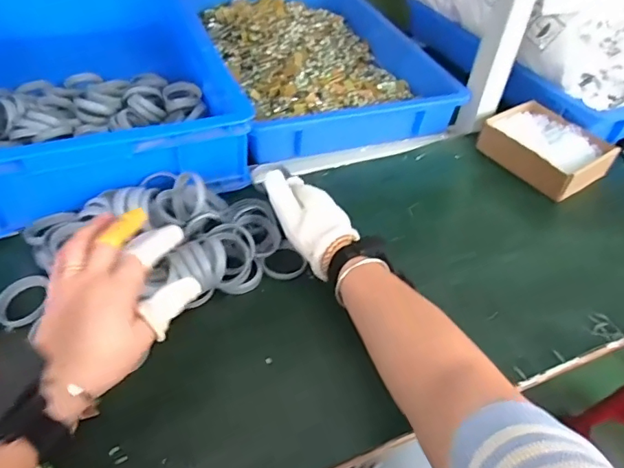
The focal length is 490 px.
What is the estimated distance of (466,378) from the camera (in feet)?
1.29

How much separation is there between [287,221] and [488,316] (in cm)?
27.4

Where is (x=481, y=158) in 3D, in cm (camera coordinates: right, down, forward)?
(27.8, -12.4, 79.1)

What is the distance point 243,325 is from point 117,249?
19.8 centimetres

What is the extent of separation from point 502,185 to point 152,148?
1.697 feet

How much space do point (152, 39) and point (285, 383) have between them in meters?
0.81

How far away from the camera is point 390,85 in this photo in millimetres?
899

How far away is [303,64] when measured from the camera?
2.947 feet

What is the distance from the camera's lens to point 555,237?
0.69m

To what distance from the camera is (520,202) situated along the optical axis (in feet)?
2.40

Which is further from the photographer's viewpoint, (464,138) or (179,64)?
(179,64)

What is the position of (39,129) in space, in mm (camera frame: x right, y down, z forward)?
(-389, -149, 708)

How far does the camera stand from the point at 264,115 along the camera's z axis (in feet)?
2.59

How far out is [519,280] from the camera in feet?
2.07

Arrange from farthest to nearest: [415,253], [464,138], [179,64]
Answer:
[179,64] → [464,138] → [415,253]

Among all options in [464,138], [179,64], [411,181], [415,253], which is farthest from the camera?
[179,64]

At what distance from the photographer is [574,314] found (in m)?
0.58

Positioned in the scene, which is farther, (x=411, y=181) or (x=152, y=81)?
(x=152, y=81)

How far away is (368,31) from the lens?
1.07 meters

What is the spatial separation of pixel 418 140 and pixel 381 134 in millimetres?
63

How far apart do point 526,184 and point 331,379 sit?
442 millimetres

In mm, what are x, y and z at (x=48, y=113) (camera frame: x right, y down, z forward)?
(-392, -180, 737)
